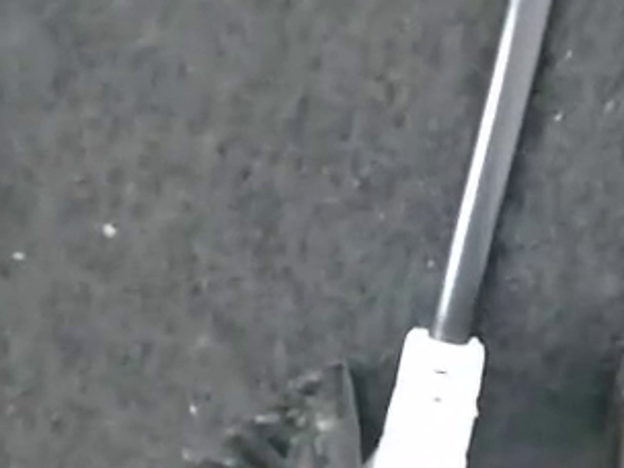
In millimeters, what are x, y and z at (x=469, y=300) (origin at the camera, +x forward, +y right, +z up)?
(110, 19, -8)

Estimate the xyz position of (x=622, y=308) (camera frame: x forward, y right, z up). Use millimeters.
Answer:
(109, 38, -9)

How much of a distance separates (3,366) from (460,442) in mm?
57

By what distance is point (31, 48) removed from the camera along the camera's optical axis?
108 mm

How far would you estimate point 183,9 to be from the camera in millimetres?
104

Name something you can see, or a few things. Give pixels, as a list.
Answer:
- black cord (508, 58)

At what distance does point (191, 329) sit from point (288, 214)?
0.02 m

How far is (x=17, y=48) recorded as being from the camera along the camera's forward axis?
10.8cm

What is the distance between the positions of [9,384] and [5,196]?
24 mm

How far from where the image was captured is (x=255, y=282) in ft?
0.37

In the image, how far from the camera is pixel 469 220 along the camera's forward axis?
0.11 m

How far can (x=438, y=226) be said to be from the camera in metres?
0.11

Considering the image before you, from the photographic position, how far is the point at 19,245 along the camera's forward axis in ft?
0.38

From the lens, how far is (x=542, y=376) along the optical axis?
4.45 inches
